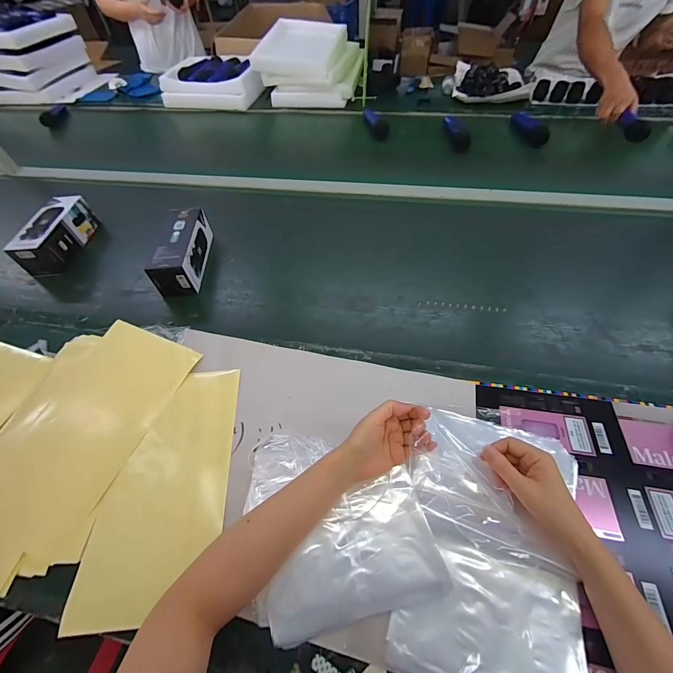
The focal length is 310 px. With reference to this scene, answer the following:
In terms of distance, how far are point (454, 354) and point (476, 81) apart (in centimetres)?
122.3

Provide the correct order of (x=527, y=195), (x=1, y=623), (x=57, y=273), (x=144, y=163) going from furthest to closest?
(x=144, y=163) → (x=527, y=195) → (x=57, y=273) → (x=1, y=623)

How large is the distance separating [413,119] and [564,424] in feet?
3.392

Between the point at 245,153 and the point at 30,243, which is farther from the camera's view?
the point at 245,153

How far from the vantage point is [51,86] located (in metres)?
1.455

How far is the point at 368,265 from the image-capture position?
96.3cm

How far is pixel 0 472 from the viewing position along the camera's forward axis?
19.28 inches

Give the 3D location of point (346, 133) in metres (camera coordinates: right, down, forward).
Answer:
(0.040, -0.799, 1.228)

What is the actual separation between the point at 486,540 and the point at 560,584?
0.085 m

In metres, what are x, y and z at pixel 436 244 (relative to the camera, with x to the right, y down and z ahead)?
(0.281, -0.259, 0.876)

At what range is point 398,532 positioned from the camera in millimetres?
347

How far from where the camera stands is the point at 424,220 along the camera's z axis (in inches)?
33.83

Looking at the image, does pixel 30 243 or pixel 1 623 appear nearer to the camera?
pixel 1 623

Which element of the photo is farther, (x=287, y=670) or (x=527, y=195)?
(x=527, y=195)

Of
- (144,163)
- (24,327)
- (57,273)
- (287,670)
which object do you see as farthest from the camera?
(144,163)

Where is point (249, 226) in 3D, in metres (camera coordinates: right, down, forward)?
(-0.239, -0.305, 0.861)

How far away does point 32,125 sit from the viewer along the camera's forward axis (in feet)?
4.378

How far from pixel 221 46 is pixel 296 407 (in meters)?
1.784

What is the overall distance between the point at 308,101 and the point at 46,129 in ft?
3.701

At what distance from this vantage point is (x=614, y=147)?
108.2 cm

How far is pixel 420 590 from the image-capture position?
0.321 m

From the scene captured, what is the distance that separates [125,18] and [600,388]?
2253 millimetres

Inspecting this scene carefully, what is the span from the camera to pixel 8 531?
0.513m
